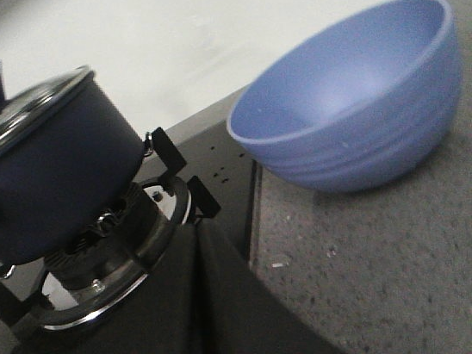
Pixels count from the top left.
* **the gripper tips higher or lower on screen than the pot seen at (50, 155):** lower
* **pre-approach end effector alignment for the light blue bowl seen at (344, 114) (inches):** right 2.8; up 0.4
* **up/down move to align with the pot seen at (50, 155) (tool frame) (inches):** down 1.7
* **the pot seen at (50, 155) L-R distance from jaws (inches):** left 4.0
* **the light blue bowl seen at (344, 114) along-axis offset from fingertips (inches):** 3.8
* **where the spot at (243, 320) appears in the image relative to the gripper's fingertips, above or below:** below
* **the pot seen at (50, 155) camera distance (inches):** 11.6
